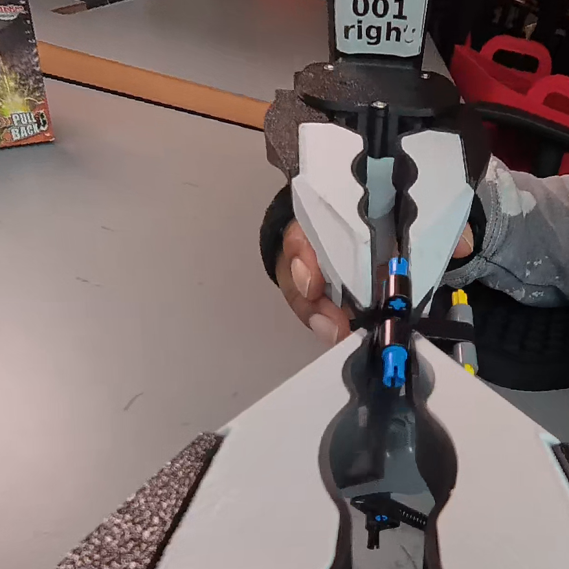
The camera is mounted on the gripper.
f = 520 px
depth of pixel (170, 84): 70.7 centimetres
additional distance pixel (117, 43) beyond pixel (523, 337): 42.0 centimetres
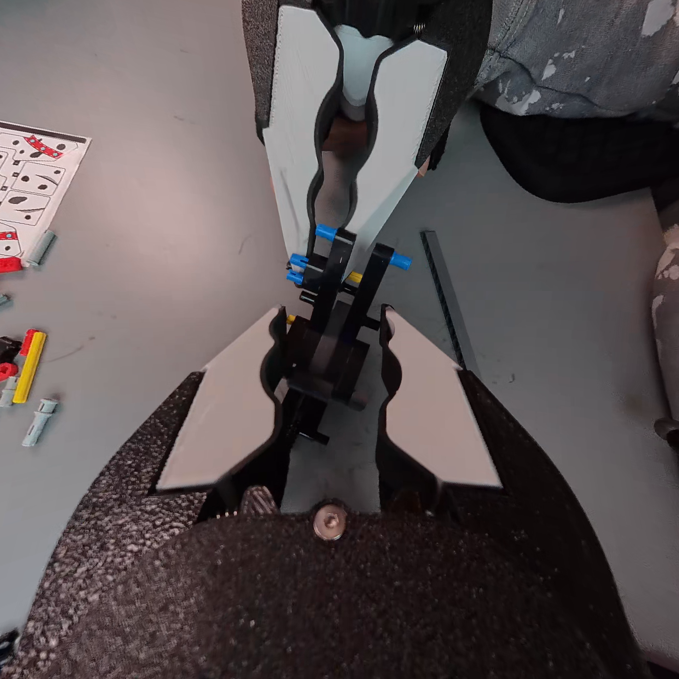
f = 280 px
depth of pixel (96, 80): 22.2 centimetres
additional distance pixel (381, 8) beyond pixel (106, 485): 4.8 centimetres
